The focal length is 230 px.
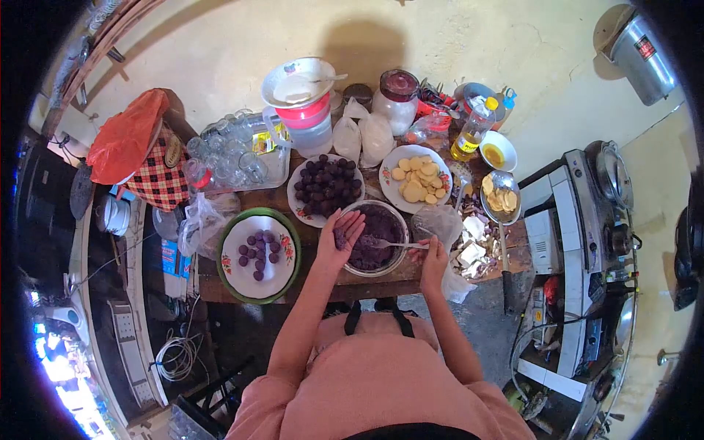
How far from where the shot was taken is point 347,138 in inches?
22.49

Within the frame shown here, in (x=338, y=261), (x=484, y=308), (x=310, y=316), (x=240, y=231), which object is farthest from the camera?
(x=484, y=308)

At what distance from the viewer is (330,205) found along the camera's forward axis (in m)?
0.577

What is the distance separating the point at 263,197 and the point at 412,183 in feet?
1.456

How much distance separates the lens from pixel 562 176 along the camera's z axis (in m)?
0.914

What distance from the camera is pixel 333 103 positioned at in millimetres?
596

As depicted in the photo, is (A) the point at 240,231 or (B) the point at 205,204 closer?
(B) the point at 205,204

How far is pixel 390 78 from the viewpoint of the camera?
1.631 ft

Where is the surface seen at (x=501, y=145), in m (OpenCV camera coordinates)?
(0.487, -0.262, 0.642)

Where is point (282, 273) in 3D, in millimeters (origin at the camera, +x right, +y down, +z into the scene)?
(-197, 128, 527)

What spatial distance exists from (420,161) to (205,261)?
718 mm

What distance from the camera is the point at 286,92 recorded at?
41.2 cm

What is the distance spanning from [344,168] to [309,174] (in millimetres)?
101

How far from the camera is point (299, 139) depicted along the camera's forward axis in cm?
55.6

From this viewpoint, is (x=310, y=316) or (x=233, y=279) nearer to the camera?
(x=310, y=316)

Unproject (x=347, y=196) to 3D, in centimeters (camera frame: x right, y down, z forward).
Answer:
(-3.5, -6.3, 58.4)

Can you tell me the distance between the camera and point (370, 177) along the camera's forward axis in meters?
0.643

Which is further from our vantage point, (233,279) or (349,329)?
(233,279)

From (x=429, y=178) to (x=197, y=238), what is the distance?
2.279ft

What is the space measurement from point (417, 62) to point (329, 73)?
271mm

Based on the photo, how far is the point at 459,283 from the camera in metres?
0.531

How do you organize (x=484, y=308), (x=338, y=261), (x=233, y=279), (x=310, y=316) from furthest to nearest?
(x=484, y=308)
(x=233, y=279)
(x=338, y=261)
(x=310, y=316)

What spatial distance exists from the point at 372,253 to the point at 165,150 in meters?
0.716
